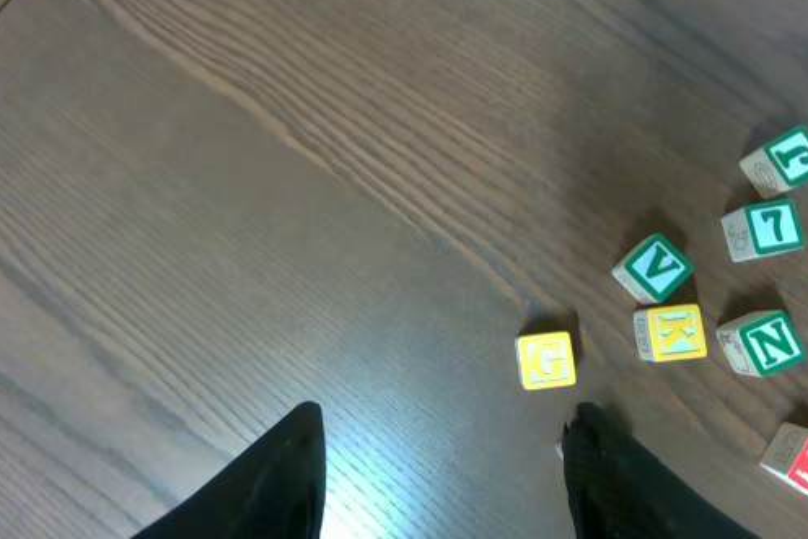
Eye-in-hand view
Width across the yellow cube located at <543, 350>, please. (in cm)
3.2 centimeters

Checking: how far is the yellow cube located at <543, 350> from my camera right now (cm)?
30.4 centimeters

